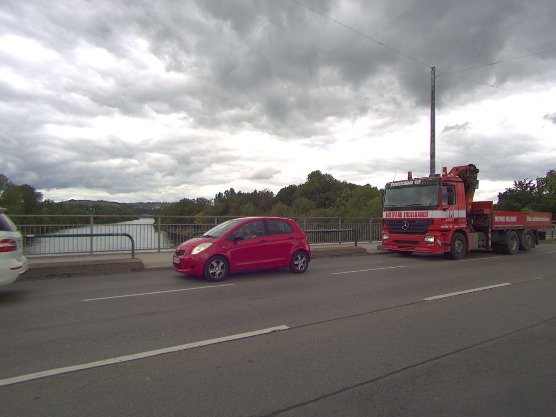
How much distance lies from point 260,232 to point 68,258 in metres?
6.03

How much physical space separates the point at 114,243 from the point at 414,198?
11.8 m

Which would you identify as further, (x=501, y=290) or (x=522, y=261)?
(x=522, y=261)

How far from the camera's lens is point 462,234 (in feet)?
44.3

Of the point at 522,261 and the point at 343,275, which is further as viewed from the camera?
the point at 522,261

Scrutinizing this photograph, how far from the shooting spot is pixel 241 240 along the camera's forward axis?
8.31 m

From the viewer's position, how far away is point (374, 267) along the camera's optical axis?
959 centimetres

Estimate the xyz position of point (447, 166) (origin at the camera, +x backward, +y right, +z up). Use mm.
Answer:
(-14928, 7141, 1714)

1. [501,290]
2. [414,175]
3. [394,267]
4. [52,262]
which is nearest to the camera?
[501,290]

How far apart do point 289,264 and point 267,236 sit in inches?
43.0

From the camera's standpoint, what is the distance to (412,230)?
42.2ft

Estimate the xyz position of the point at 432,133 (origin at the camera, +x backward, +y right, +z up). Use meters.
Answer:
(-22.96, 10.01, 4.70)

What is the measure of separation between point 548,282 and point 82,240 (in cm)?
1266

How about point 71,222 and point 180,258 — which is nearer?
point 180,258

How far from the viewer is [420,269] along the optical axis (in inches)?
365

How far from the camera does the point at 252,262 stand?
8498 millimetres

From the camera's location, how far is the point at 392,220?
13668 mm

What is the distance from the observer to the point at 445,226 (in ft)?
41.9

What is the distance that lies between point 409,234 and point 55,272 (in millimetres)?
11456

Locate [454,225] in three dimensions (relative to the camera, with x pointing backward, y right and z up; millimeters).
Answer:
(-13630, 6772, -648)

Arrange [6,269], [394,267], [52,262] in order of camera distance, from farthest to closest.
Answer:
[394,267] → [52,262] → [6,269]

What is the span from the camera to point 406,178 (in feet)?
43.7

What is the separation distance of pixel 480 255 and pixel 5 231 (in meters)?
13.8
